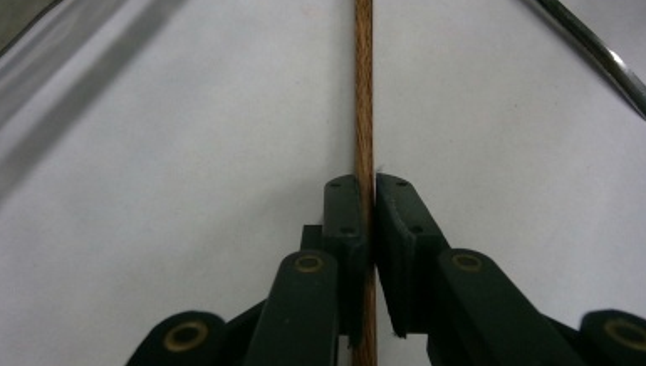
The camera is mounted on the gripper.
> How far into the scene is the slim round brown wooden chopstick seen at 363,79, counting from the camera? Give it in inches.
4.7 in or so.
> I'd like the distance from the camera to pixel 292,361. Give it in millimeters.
I'd estimate 47 mm.
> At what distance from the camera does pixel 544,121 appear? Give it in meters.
Around 0.136 m.
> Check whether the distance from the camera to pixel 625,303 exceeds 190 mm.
No.
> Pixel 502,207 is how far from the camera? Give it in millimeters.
Close to 126 mm.
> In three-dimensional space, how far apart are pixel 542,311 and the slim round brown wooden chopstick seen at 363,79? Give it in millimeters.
Roughly 100 mm in a straight line.
